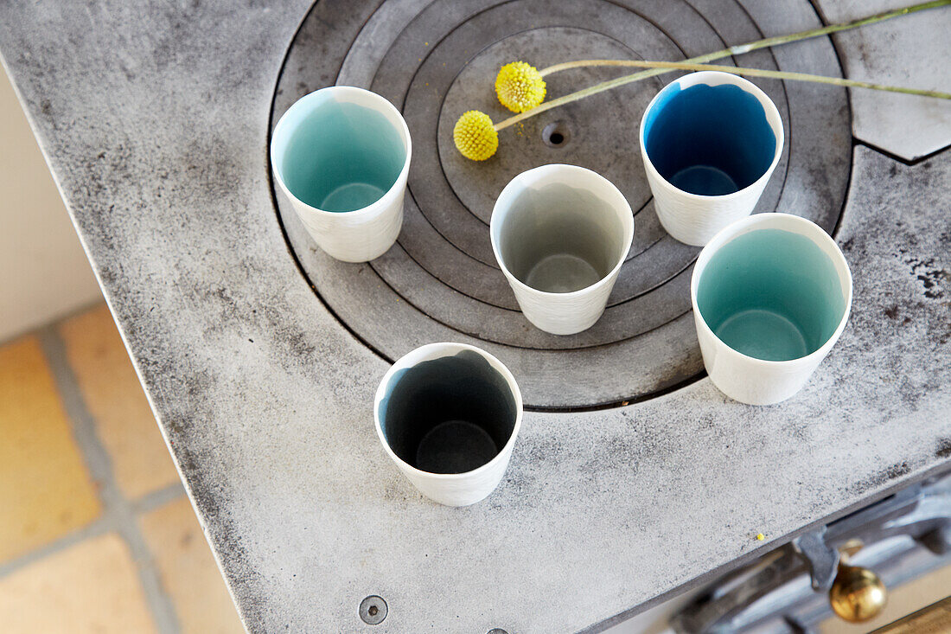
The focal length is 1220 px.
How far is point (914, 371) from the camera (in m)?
0.65
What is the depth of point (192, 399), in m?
0.67
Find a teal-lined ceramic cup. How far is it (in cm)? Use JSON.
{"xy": [769, 304], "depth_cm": 66.4}
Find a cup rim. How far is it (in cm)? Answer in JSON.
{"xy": [814, 238], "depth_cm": 60.6}
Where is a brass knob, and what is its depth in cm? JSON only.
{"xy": [857, 594], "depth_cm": 70.7}
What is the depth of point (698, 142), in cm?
67.8
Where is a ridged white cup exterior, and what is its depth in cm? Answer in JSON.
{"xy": [748, 368], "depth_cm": 60.2}
